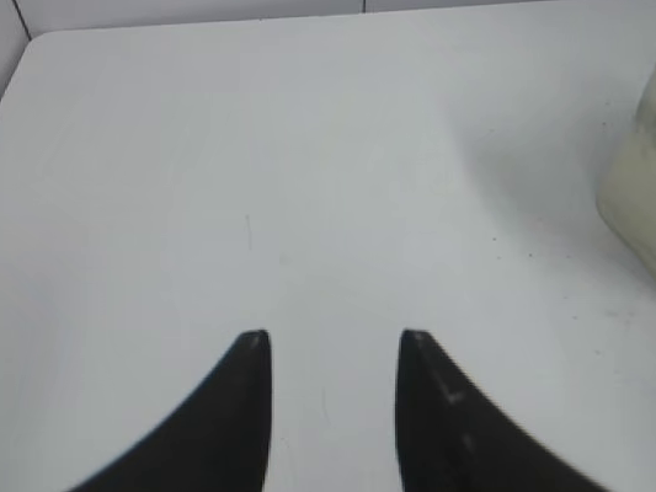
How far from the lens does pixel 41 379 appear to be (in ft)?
1.320

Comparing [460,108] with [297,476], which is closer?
[297,476]

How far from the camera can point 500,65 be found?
2.032ft

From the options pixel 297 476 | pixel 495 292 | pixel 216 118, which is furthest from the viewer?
pixel 216 118

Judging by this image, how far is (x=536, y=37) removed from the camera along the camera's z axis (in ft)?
2.136

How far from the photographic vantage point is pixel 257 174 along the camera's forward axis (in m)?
0.522

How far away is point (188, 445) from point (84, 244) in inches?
17.11

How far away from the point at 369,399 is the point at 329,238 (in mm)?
136

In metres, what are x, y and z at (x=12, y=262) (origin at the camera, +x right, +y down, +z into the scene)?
(-0.242, 0.012, 0.466)

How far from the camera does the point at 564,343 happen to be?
0.412m

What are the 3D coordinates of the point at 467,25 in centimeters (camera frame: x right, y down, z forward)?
(15.6, -24.8, 67.1)

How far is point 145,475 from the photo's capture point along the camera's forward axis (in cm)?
7.2

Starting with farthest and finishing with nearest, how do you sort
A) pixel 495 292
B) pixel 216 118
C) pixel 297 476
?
pixel 216 118, pixel 495 292, pixel 297 476

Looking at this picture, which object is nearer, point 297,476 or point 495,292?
point 297,476

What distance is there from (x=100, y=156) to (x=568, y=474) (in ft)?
1.748

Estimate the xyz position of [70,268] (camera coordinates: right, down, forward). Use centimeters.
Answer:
(-19.5, 1.7, 46.0)

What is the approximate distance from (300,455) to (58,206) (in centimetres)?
29.4

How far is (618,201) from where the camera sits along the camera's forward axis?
0.432 metres

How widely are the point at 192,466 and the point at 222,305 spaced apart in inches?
14.45

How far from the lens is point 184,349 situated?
0.414 m

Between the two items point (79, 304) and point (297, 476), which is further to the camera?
point (79, 304)

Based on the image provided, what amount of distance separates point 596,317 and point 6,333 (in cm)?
40.7

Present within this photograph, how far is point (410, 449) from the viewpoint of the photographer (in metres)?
0.105
